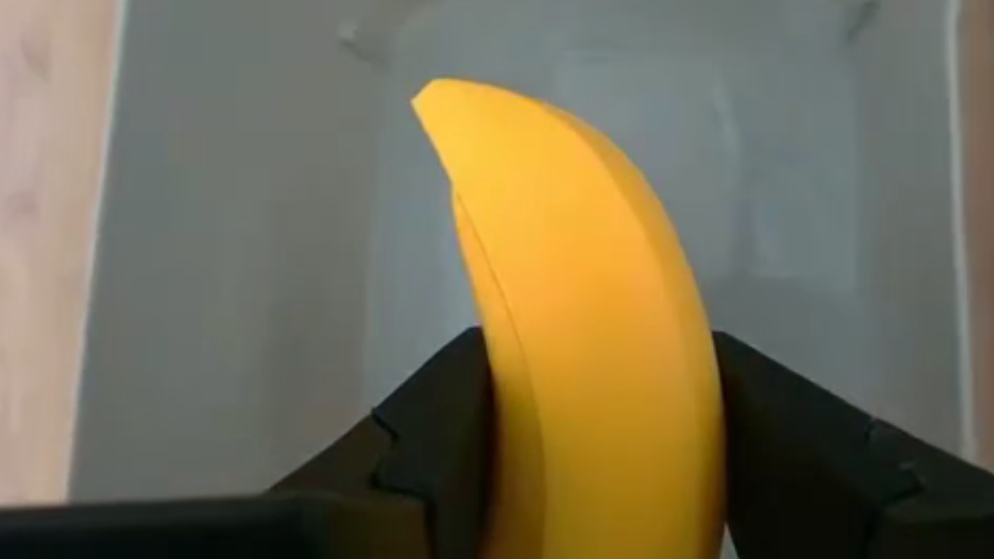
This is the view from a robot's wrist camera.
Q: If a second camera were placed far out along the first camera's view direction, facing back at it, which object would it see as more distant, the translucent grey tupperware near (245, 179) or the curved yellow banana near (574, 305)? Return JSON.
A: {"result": "the curved yellow banana"}
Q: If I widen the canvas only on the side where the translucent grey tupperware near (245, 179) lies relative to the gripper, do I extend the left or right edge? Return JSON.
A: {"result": "left"}
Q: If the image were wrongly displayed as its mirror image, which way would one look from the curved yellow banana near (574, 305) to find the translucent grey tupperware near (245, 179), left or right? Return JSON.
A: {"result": "right"}
